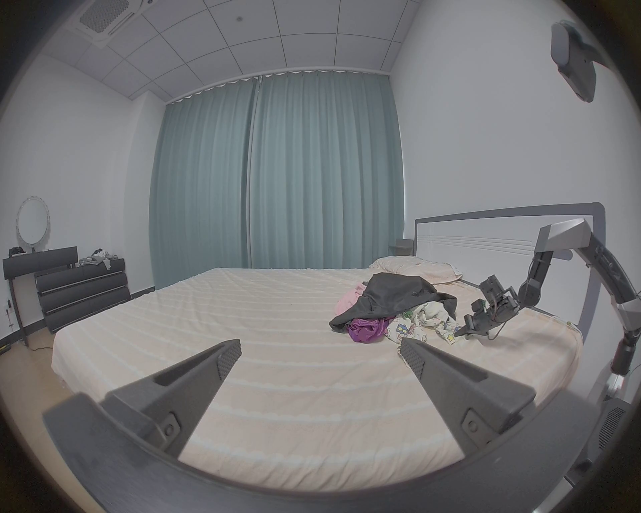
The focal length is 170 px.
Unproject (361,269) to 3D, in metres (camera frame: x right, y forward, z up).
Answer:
(0.359, 1.452, -0.114)

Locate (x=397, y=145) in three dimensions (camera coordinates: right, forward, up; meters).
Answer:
(0.904, 1.687, 1.282)

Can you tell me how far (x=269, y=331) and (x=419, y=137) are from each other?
193.3cm

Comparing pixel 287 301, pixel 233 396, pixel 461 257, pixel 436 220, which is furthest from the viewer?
pixel 436 220

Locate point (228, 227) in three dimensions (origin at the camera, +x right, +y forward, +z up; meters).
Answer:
(-0.999, 1.771, 0.321)

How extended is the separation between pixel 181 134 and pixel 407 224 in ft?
10.253

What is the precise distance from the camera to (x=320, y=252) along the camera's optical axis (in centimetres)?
181.2

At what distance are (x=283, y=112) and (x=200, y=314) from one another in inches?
85.59

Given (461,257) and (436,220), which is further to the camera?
(436,220)

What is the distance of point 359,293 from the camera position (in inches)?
26.74

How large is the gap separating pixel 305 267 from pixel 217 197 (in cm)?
127.9

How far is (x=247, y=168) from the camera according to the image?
1.704 m

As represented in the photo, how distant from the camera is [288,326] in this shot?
0.562 meters

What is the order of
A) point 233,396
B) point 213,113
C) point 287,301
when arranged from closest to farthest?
point 233,396, point 287,301, point 213,113

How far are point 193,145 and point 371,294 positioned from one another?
2591 mm

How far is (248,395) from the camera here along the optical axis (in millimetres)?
270

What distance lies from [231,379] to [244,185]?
1.883 metres

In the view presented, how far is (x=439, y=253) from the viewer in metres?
1.156

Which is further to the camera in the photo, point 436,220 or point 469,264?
point 436,220

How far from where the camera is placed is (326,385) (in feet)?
1.019

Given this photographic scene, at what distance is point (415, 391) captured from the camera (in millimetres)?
267

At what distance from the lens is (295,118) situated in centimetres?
164.1

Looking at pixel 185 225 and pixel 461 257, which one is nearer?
pixel 461 257
